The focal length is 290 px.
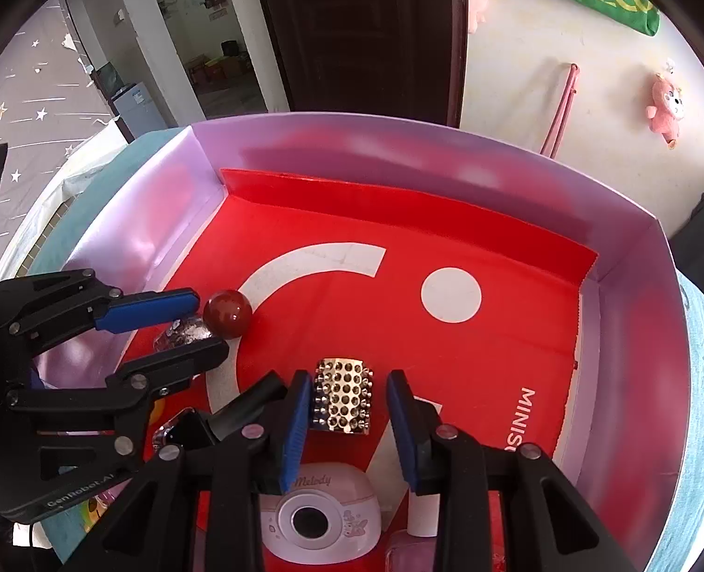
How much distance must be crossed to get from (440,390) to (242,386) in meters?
0.097

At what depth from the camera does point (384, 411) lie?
4.63 inches

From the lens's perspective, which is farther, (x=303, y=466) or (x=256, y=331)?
(x=256, y=331)

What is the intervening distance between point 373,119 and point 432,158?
3.5cm

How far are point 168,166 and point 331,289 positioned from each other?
0.502 feet

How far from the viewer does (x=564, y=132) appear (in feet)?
2.231

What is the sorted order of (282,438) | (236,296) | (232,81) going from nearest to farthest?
(282,438)
(236,296)
(232,81)

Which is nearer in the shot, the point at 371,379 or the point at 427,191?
the point at 371,379

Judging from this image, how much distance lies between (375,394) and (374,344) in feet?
0.080

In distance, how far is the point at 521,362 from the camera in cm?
11.7

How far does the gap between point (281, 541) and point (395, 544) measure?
43 mm

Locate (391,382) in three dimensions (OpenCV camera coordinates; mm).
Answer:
(16, 38, 108)

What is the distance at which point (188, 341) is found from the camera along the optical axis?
121 millimetres

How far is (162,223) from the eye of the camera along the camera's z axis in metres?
0.177

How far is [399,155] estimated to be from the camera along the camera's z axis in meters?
0.135

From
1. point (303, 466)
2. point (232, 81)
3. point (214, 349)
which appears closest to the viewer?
point (303, 466)

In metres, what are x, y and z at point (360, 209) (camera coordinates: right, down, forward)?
(0.005, -0.045, 0.164)

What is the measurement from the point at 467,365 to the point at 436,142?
107 mm

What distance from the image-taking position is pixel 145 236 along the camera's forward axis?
0.166 m

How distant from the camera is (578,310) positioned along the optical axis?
0.398 feet

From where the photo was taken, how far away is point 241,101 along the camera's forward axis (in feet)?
7.700

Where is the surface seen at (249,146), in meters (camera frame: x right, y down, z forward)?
(-0.069, -0.095, 0.168)

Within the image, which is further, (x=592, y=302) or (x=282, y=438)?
(x=592, y=302)
